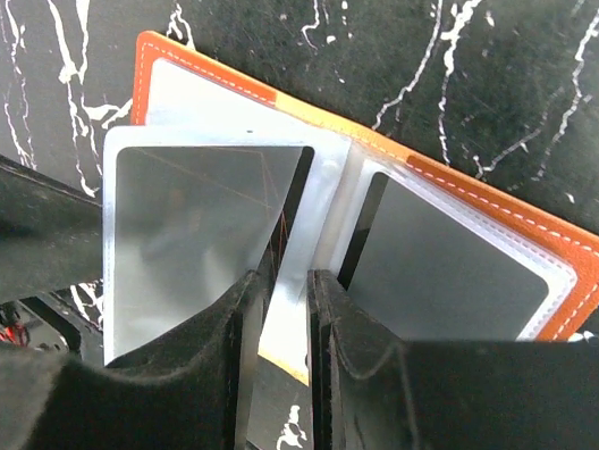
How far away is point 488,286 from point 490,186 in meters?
0.026

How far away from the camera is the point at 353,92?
0.125m

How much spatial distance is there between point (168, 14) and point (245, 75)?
3.5 cm

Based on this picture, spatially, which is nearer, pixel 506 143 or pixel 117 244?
pixel 506 143

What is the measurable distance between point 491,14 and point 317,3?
0.046 metres

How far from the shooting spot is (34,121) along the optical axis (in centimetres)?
20.9

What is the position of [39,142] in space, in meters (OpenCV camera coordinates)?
(-0.124, -0.039, 0.213)

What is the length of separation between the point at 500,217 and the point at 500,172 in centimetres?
1.2

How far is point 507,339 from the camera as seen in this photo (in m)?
0.115

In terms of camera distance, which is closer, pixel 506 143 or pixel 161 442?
pixel 161 442

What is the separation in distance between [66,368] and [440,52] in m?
0.107

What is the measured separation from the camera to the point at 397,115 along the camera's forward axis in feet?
0.396

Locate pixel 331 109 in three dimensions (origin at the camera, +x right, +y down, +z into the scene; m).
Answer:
(0.009, -0.034, 0.130)

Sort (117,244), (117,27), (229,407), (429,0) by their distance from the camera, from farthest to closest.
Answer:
(117,27), (117,244), (429,0), (229,407)

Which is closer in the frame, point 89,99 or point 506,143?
point 506,143

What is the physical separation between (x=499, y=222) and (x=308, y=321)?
0.068 metres

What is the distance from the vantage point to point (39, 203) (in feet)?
0.383

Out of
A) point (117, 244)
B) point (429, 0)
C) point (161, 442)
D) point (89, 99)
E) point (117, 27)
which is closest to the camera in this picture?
point (161, 442)

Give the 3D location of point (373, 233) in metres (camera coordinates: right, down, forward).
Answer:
(0.021, 0.002, 0.125)

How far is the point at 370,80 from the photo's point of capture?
0.121 metres

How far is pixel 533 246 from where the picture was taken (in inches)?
4.31

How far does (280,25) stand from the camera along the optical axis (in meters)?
0.129

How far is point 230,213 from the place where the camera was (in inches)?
5.53
